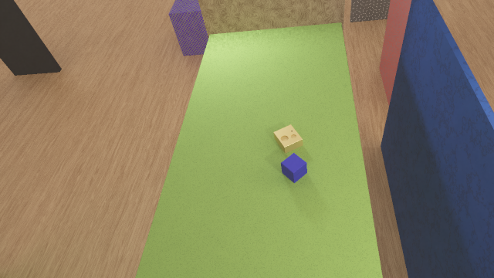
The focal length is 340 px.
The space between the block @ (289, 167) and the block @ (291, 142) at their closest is 1.9 in.
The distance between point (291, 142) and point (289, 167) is 4.5 in.
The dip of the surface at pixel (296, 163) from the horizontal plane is 1 deg.
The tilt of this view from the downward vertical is 42 deg.
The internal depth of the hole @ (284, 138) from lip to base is 0.2 in.
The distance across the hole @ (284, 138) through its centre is 1.0 in.
